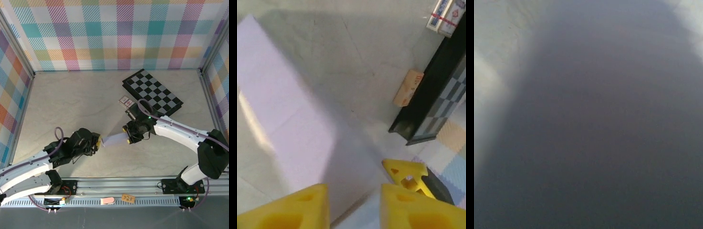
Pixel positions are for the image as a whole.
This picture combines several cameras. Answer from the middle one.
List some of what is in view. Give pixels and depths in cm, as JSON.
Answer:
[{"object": "paper box", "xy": [284, 111], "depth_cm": 12.9}]

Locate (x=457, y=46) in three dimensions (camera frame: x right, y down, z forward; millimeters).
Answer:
(171, -109, 411)

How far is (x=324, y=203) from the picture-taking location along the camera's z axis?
0.282 ft

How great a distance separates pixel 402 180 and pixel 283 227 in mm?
151

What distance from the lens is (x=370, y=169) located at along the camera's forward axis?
110mm

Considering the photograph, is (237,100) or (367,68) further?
(367,68)

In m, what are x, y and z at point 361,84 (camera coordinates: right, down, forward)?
(0.012, -0.037, 0.316)

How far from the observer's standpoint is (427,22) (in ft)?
1.142

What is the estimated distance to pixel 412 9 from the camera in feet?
0.996

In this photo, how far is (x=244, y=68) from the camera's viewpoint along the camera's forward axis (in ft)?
0.486

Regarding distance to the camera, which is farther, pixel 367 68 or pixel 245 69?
pixel 367 68

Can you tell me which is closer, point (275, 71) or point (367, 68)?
point (275, 71)

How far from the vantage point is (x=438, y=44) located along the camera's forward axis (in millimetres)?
418

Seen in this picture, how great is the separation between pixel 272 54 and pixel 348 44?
4.90 inches

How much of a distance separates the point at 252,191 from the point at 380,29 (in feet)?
0.728

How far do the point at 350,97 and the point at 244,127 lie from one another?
0.134 metres

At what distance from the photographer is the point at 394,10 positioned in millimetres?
277

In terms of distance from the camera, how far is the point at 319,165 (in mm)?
114
